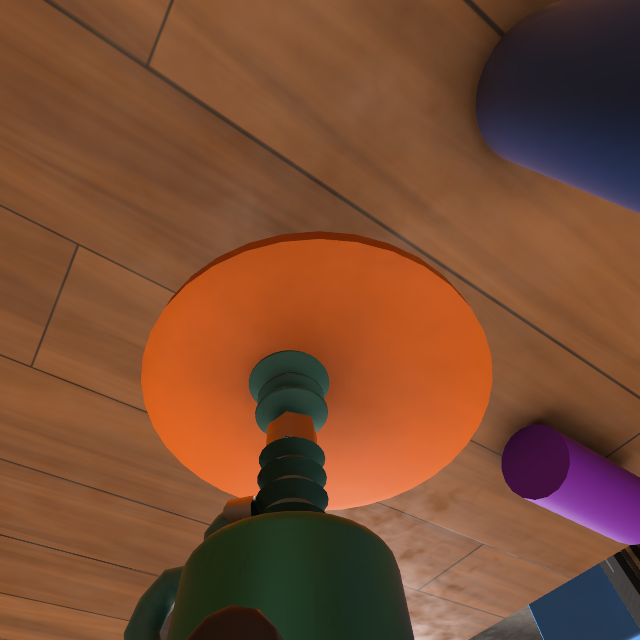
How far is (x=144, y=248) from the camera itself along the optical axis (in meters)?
0.274

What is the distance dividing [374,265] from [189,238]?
0.657ft

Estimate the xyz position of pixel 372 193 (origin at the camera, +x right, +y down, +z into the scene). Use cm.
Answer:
(3.4, -8.2, 26.3)

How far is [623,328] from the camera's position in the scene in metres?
0.329

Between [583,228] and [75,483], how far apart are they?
1.592 ft

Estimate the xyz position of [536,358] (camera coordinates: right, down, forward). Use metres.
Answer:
(0.181, 0.032, 0.340)

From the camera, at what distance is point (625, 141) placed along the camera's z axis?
12.9 centimetres

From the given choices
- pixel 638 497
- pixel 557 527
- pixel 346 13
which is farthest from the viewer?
pixel 557 527

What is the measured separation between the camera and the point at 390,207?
0.268 m

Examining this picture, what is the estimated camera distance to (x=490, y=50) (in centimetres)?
22.6

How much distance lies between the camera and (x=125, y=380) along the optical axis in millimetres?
331

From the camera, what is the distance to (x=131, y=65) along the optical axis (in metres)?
0.221

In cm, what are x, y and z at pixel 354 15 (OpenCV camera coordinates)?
(1.8, -16.1, 21.5)

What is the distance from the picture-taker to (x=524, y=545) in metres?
0.487

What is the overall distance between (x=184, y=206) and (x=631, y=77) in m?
0.228

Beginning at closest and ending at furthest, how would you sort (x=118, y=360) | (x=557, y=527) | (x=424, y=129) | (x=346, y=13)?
(x=346, y=13)
(x=424, y=129)
(x=118, y=360)
(x=557, y=527)

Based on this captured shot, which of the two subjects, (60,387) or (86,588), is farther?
(86,588)

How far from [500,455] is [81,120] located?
434 millimetres

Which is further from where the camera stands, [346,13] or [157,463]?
[157,463]

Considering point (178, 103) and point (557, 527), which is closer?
point (178, 103)

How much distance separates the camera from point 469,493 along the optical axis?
1.410ft

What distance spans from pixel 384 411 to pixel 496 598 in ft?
1.933

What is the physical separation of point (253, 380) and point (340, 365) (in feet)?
0.085
